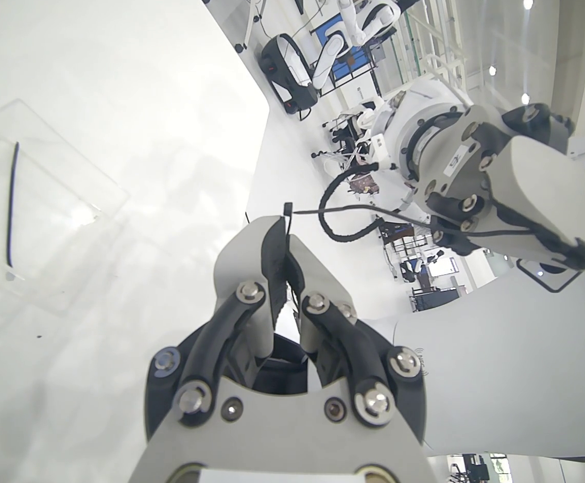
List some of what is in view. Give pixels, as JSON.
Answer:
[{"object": "black zip tie", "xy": [360, 207]}]

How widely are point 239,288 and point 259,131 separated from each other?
506 mm

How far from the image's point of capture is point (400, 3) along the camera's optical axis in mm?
1968

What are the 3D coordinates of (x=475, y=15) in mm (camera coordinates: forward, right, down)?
(4152, 3425, -4234)

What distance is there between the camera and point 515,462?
349.9cm

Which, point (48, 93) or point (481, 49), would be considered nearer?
point (48, 93)

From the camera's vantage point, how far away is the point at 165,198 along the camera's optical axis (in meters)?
0.275

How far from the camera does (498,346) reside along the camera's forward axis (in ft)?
1.004

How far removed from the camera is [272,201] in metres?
1.949

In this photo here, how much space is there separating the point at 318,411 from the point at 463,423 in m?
0.384

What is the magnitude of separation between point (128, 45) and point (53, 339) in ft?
1.091

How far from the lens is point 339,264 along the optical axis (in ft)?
9.576

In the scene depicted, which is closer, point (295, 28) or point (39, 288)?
point (39, 288)

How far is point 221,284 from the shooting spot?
0.096m

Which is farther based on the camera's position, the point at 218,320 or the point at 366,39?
the point at 366,39

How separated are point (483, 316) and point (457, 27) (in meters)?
6.688

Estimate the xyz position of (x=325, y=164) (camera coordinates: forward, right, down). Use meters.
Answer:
(3.289, 0.440, -1.029)

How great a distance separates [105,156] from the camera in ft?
0.734
